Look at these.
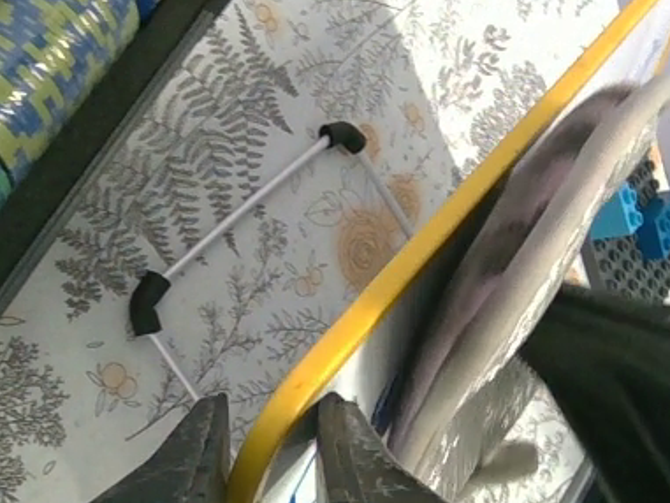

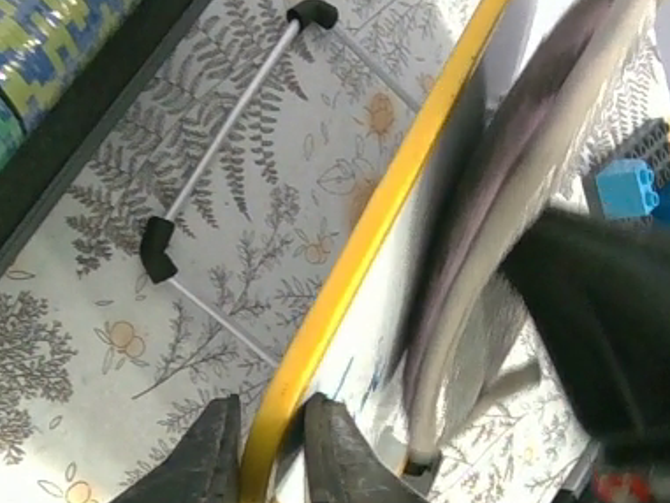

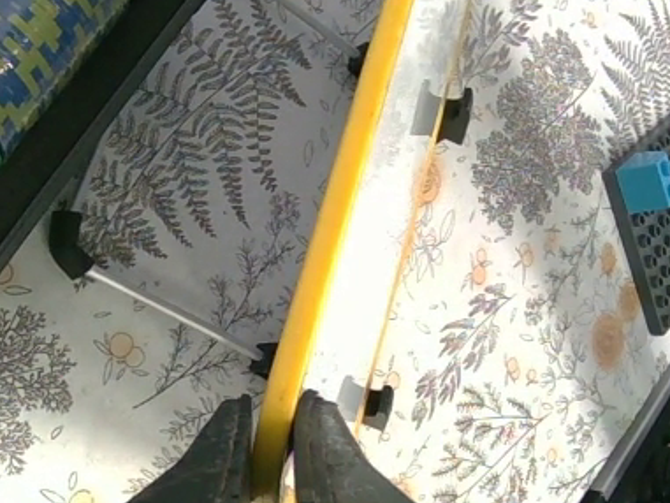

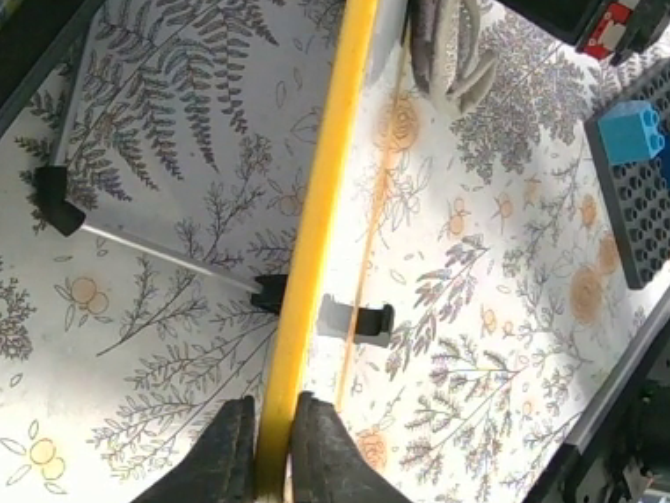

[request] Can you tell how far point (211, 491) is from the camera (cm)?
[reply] That's 9.4 centimeters.
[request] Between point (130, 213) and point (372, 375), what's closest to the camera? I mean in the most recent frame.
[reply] Looks like point (130, 213).
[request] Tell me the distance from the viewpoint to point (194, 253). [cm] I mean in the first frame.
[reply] I'd say 31.2 centimeters.
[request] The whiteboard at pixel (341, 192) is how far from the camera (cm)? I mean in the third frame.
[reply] I'd say 14.2 centimeters.
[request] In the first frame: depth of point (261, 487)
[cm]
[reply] Estimated at 12.9 centimeters.
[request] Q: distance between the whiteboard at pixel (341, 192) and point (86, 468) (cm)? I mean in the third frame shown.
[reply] Approximately 18.6 centimeters.
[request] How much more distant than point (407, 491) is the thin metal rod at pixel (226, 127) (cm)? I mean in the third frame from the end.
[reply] Around 22.8 centimeters deeper.
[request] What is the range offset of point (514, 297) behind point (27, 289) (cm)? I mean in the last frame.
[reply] Roughly 19.9 centimeters farther from the camera.
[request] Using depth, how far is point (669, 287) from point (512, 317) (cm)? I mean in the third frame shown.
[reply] ~18.1 centimeters
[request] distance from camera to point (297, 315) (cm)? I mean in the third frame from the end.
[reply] It's about 34.7 centimeters away.
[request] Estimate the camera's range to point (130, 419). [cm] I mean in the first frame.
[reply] About 28.3 centimeters from the camera.
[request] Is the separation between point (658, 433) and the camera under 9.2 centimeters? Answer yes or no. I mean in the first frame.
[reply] No.
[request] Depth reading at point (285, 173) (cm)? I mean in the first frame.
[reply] 35.3 centimeters, roughly.
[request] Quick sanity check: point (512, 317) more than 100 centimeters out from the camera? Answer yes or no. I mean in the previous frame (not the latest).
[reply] No.
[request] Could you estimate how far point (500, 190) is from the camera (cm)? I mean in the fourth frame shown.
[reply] Somewhere near 45.7 centimeters.
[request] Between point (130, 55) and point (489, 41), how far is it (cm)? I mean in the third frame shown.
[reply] Looks like 26.8 centimeters.
